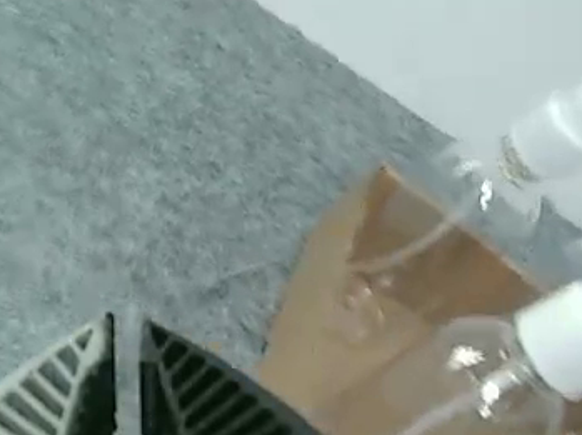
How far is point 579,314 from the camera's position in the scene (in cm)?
18.8

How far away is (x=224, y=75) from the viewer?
39.8 cm

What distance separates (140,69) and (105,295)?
0.450ft

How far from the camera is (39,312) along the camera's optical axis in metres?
0.245

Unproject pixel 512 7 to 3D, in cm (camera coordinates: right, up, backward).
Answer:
(12.6, 12.0, -45.6)

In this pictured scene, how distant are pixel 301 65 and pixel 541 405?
29.2 centimetres

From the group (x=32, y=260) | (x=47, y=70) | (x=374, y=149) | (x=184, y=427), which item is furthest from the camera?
(x=374, y=149)

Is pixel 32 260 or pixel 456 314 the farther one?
pixel 456 314

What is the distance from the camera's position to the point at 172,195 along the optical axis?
1.045 feet

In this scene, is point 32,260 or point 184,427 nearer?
point 184,427

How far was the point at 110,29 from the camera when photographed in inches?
14.29

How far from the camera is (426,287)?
0.351m

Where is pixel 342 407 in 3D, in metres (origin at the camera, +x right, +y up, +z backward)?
(0.016, -0.061, -0.243)

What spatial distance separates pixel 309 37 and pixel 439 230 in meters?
0.212

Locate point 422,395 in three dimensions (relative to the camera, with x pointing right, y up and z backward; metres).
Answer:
(0.036, -0.050, -0.215)

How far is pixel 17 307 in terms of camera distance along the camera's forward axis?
241 millimetres

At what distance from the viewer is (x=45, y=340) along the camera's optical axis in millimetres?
240

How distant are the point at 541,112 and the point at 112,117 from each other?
0.173 metres

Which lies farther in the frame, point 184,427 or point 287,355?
point 287,355

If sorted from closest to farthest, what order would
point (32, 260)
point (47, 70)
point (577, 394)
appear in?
1. point (577, 394)
2. point (32, 260)
3. point (47, 70)

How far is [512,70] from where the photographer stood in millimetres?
479

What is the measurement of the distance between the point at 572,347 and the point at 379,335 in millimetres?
155
